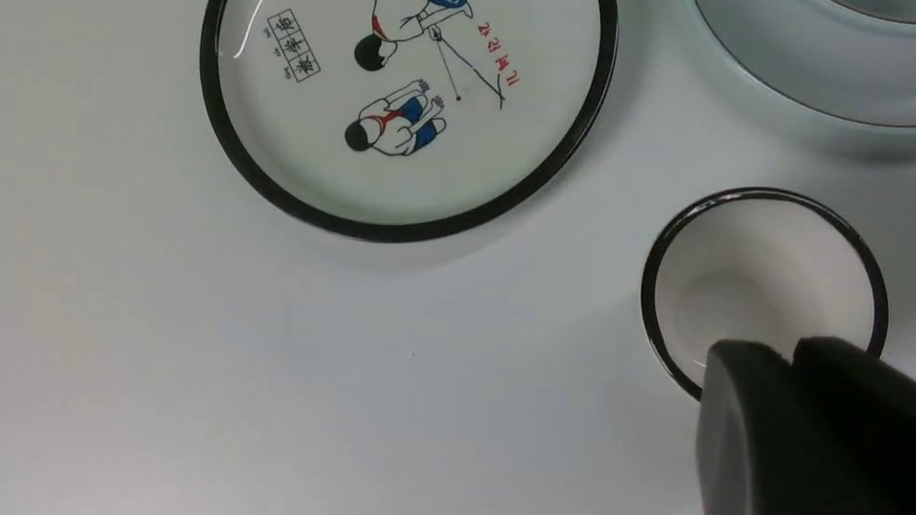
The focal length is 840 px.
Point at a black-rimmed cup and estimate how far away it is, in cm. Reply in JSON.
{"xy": [763, 274], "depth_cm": 33.9}
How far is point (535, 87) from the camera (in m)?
0.376
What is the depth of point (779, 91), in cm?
35.8
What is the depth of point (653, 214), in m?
0.365
